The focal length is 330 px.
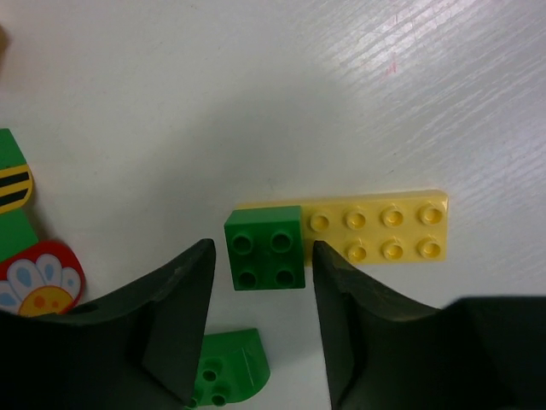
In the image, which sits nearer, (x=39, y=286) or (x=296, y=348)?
(x=39, y=286)

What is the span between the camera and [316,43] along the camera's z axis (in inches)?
5.46

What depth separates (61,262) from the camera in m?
0.17

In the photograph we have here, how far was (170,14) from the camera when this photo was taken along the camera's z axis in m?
0.14

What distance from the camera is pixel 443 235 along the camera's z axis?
14.9 centimetres

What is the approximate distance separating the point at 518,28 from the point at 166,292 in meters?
0.16

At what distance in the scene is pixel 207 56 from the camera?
0.14 metres

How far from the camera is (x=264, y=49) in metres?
0.14

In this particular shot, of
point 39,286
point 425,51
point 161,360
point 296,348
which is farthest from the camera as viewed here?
point 296,348

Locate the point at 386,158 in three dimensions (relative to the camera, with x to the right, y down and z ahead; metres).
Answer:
(0.050, -0.023, 0.150)

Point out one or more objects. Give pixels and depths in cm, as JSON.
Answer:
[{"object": "flat yellow brick", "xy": [384, 233], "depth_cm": 15.1}, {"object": "flower", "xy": [38, 278], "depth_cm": 15.9}]

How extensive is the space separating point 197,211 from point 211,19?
87mm

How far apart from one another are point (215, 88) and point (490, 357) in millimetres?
144

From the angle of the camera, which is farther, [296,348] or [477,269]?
[296,348]

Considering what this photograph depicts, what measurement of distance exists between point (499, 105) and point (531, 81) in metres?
0.01

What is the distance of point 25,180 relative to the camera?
16.6 cm

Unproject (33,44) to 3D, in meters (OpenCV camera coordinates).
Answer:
(-0.111, -0.075, 0.151)

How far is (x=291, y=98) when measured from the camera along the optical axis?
14.7 centimetres
